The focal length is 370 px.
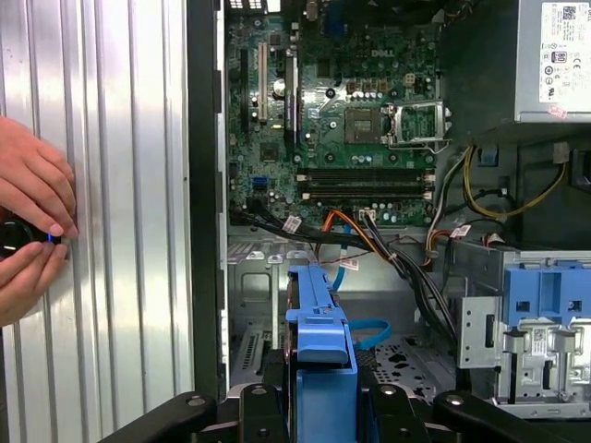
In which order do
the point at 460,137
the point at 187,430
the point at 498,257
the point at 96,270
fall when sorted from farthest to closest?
the point at 96,270, the point at 460,137, the point at 498,257, the point at 187,430

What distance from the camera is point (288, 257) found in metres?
0.299

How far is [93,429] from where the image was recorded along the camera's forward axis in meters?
0.467

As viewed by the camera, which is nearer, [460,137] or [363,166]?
[460,137]

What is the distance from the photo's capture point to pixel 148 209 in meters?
0.452

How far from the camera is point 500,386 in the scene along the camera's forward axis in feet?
1.008

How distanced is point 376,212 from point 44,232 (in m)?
0.382

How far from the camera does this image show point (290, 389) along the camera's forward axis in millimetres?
129

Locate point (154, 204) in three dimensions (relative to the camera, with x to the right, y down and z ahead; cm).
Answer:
(-17.1, -2.6, 45.1)

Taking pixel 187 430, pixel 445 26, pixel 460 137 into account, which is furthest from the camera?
pixel 445 26

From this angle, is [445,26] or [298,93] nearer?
[298,93]

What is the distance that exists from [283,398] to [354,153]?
356 mm

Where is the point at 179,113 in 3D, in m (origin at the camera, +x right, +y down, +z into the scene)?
(-0.138, -0.136, 0.445)

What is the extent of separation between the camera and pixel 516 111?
0.960 feet

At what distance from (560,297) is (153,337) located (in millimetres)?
435

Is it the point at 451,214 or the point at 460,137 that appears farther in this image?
the point at 451,214

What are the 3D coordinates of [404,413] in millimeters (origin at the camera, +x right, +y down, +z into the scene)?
(30, 50, 97)

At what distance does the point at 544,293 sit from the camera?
11.59 inches

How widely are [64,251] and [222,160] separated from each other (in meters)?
0.276

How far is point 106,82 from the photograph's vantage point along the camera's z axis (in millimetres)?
441

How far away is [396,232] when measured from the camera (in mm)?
449

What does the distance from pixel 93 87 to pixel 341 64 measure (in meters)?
0.299

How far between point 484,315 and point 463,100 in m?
0.221
